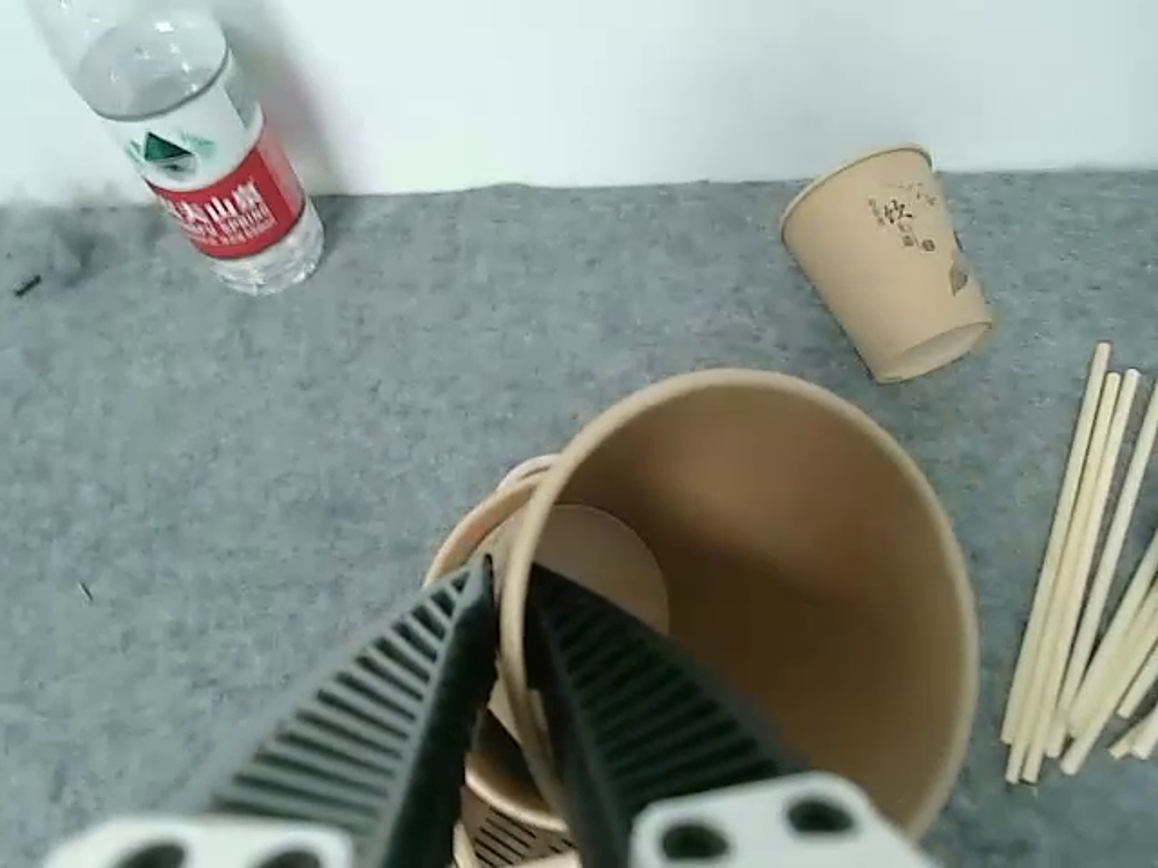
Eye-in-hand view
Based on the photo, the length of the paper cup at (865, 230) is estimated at 99 millimeters.
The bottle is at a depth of 348 millimeters.
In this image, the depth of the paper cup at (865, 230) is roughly 361 millimeters.
